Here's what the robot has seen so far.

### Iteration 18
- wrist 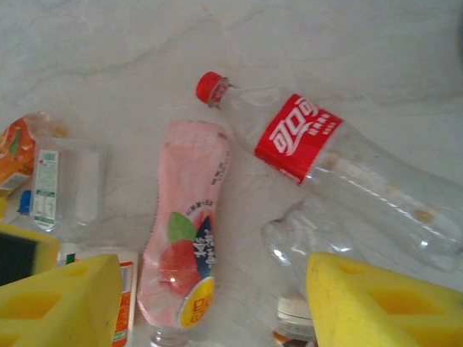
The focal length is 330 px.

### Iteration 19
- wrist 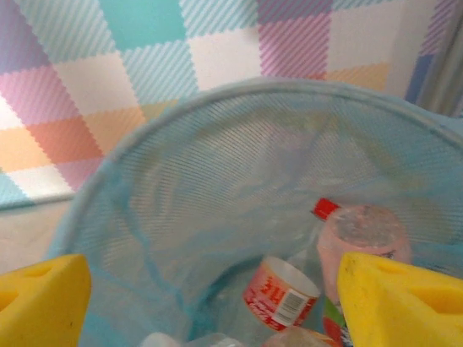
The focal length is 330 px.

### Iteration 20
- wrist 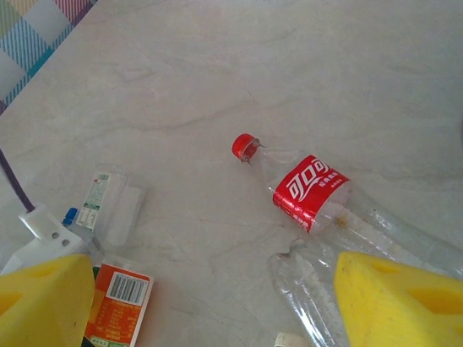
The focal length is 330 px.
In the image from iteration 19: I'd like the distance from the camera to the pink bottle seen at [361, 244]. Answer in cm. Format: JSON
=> {"estimate_cm": 26}

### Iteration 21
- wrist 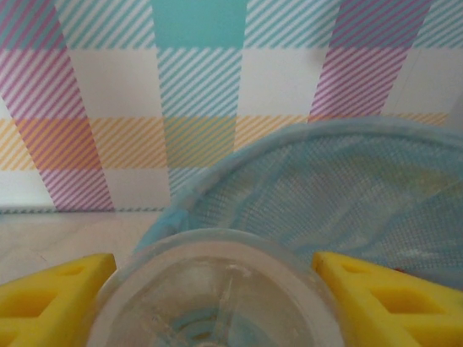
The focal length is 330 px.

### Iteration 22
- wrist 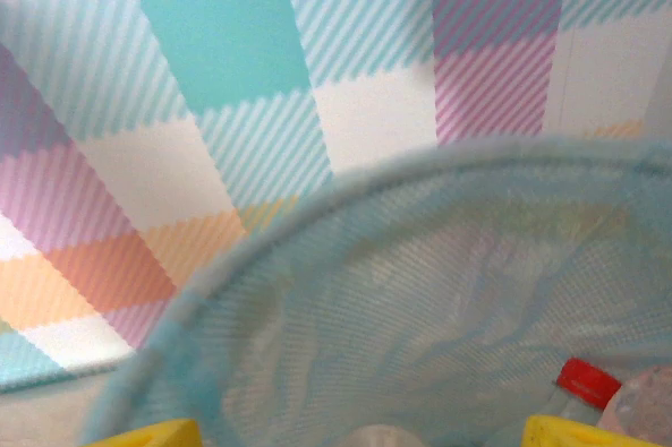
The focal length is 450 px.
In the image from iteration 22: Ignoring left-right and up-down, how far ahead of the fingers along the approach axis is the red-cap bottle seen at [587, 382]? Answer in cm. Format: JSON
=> {"estimate_cm": 12}
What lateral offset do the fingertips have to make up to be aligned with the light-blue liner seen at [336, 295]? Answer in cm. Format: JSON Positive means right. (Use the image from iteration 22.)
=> {"right_cm": -1}
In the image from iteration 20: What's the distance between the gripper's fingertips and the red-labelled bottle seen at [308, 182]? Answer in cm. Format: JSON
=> {"estimate_cm": 23}
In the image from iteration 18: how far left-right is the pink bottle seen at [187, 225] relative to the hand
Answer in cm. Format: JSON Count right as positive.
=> {"right_cm": -2}
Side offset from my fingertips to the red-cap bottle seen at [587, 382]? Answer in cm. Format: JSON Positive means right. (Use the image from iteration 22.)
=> {"right_cm": 12}
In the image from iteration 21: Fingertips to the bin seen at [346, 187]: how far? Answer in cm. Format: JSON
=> {"estimate_cm": 17}
